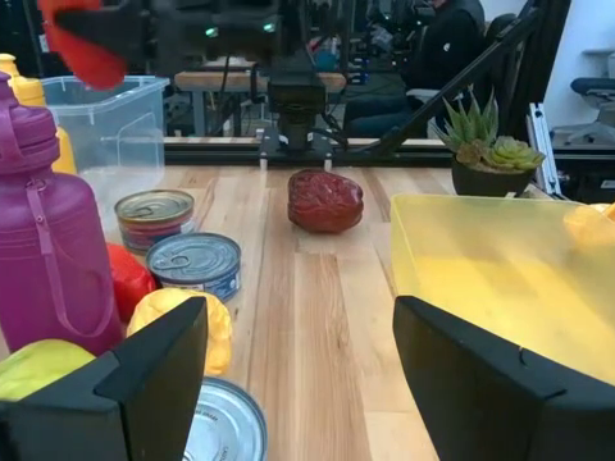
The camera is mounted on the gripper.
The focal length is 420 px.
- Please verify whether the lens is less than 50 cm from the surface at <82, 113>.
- Yes.
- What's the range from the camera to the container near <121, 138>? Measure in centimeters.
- 45.1 cm.
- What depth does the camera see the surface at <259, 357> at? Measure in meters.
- 0.304 m.
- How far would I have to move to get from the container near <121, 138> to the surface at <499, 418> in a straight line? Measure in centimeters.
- 47.1 cm.
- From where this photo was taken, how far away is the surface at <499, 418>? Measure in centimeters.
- 7.0 cm.
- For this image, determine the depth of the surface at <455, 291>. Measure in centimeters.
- 39.3 cm.
